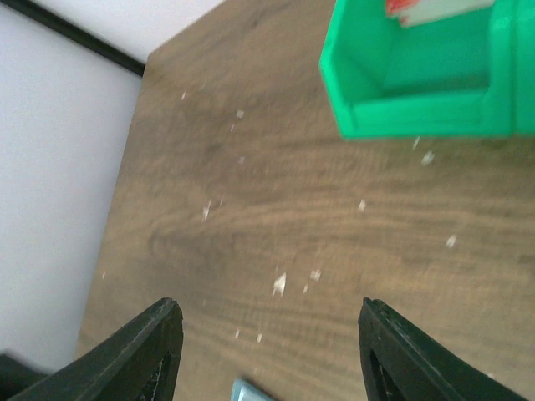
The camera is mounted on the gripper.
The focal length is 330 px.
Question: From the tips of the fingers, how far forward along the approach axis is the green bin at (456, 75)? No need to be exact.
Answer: roughly 197 mm

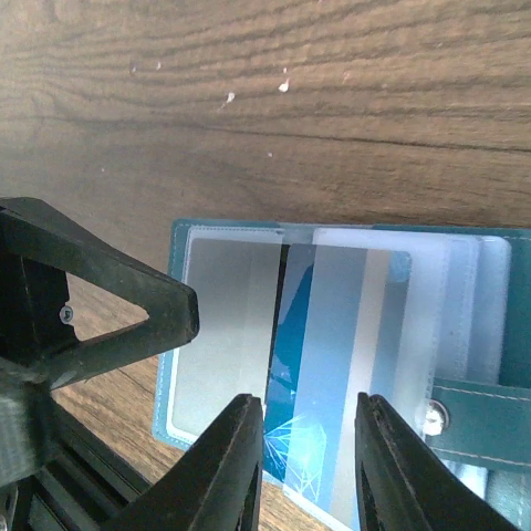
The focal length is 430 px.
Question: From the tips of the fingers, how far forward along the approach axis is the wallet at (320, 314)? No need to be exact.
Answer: roughly 59 mm

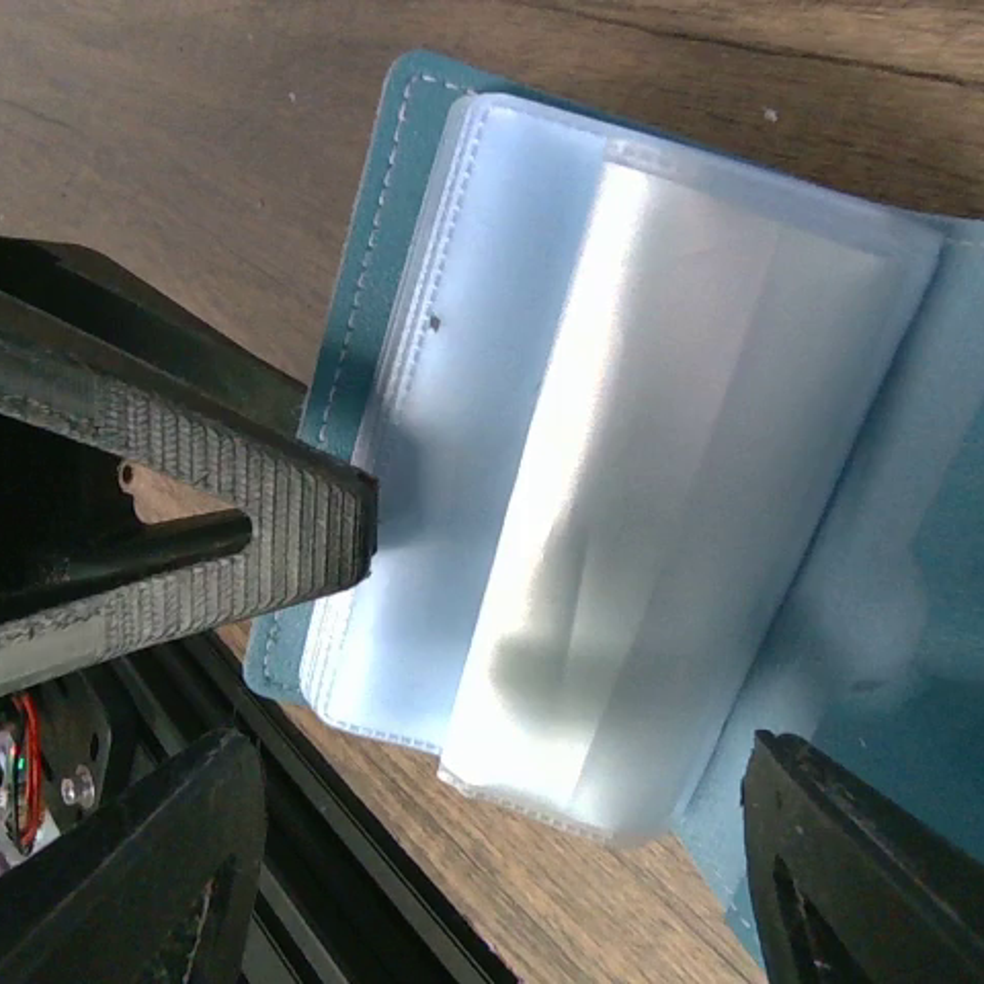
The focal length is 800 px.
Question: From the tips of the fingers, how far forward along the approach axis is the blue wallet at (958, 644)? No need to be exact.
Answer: roughly 18 mm

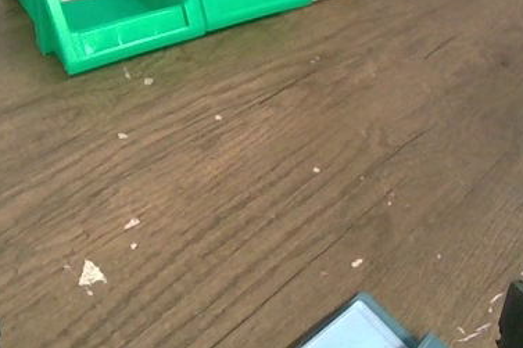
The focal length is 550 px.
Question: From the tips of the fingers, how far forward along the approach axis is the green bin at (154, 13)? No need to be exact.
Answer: roughly 353 mm

